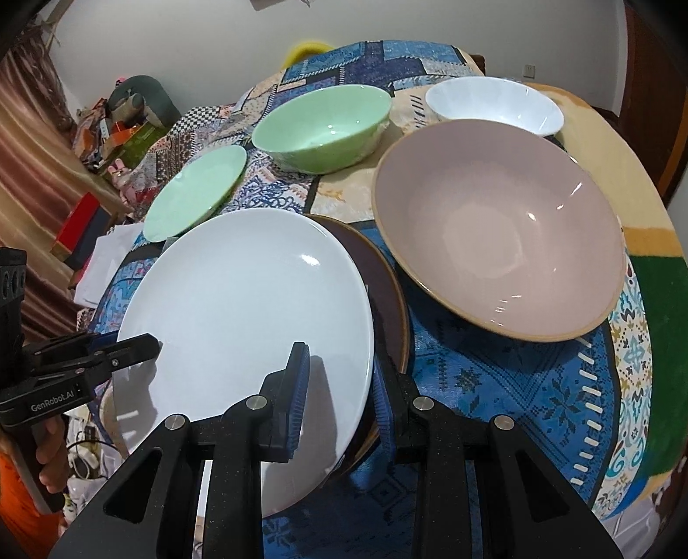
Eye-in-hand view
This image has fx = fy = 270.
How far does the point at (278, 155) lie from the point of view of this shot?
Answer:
21.5 cm
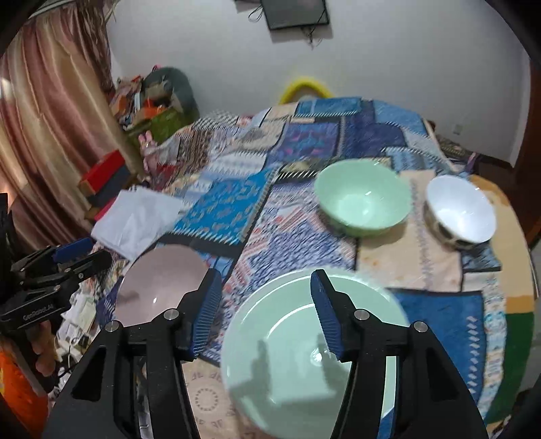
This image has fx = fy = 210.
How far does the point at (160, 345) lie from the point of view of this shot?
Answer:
5.9 cm
